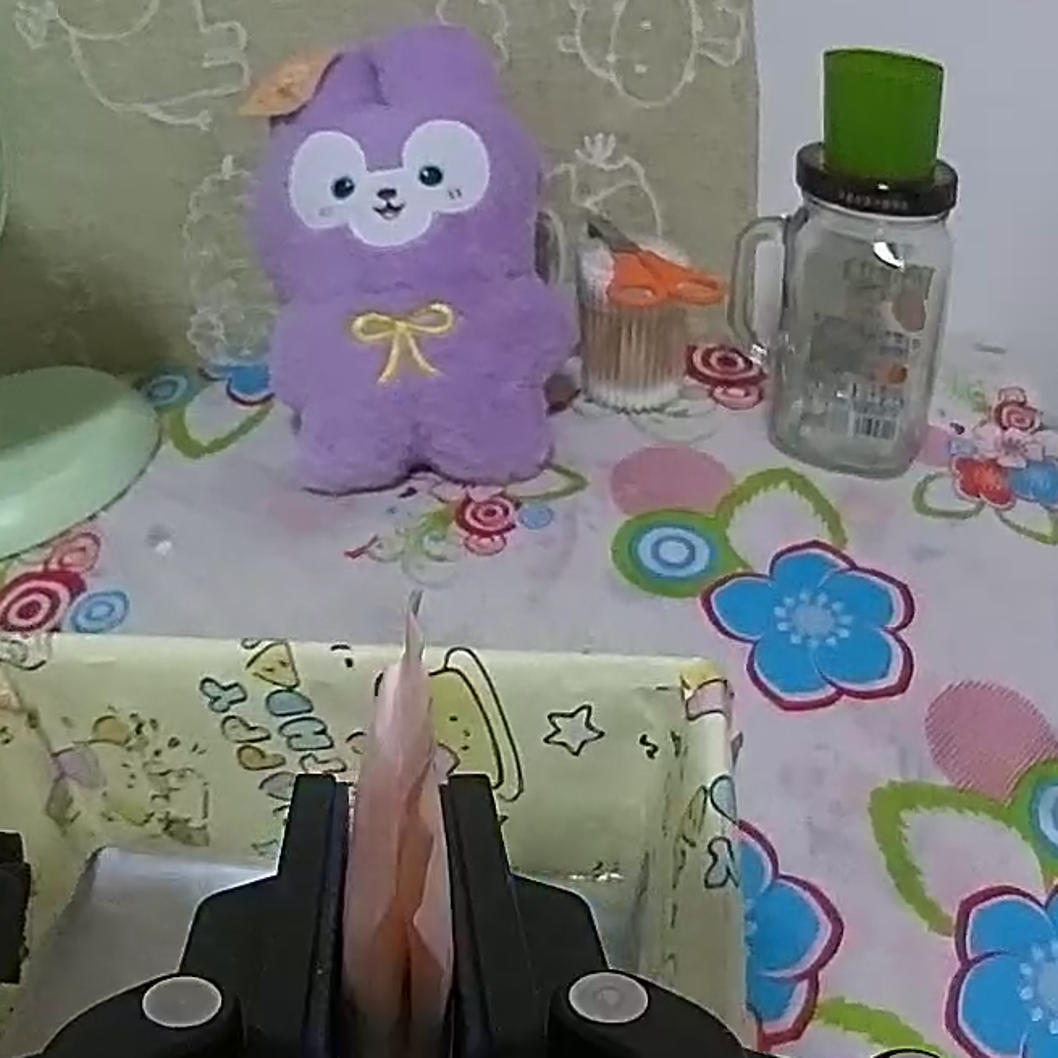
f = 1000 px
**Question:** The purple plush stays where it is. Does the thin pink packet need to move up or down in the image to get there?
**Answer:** Up

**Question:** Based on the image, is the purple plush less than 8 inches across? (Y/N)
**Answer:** Y

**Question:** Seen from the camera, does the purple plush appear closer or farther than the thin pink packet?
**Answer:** Farther

